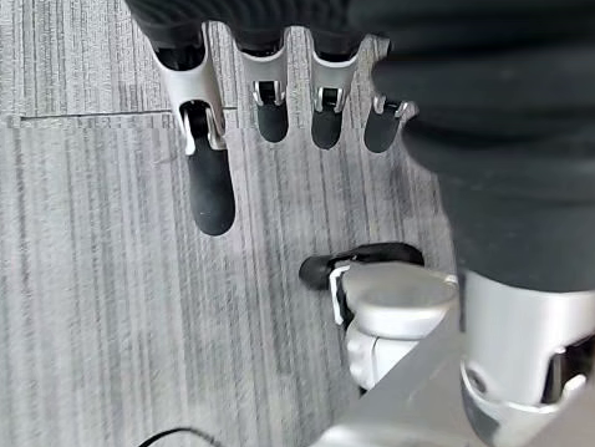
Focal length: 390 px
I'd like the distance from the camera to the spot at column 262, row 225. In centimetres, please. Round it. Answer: 58 centimetres
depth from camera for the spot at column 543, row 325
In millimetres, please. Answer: 65 millimetres
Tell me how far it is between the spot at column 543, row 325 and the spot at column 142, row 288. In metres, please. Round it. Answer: 0.57 metres
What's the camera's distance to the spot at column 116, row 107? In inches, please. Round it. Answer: 23 inches
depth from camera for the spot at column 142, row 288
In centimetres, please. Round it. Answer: 56 centimetres
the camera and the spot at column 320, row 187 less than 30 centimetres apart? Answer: no
